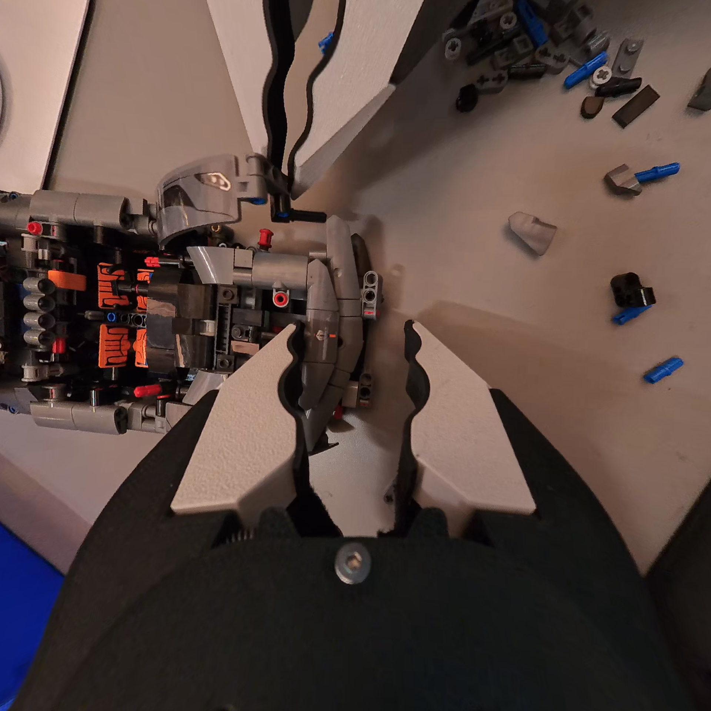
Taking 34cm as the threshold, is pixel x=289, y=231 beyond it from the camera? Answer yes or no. No.
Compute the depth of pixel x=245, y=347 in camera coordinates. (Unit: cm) 14cm.
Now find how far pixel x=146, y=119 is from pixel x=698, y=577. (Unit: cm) 38cm.
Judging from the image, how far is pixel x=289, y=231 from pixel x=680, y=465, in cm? 24cm.
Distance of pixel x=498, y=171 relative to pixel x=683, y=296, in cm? 11cm.
